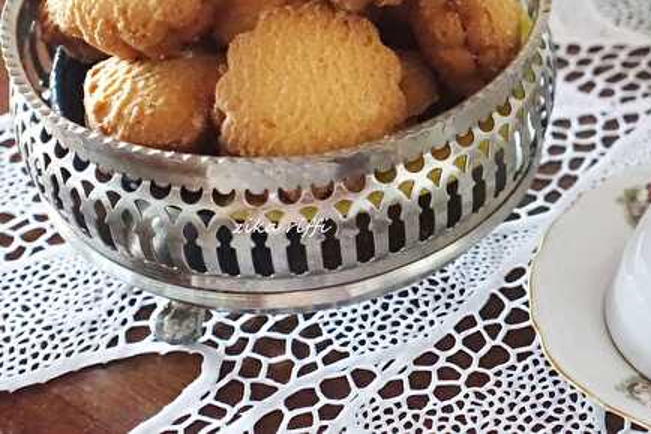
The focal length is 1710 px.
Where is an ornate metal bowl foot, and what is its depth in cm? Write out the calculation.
Location: (179, 323)
Edge pixels: (152, 328), (204, 319)
Size in pixels = √((204 − 152)² + (328 − 319)²) = 53 px
Physical size ≈ 1.8 cm
Distance = focal length × physical size ÷ size in pixels = 1710 × 1.8 ÷ 53 = 58.1 cm
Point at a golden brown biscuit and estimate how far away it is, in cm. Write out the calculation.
Location: (308, 84)
Edge pixels: (216, 101), (399, 68)
Size in pixels = √((399 − 216)² + (101 − 68)²) = 186 px
Physical size ≈ 5.6 cm
Distance = focal length × physical size ÷ size in pixels = 1710 × 5.6 ÷ 186 = 51.5 cm
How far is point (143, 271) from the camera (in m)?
0.54
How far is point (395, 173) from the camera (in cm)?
51.9
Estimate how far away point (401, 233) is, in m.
0.54
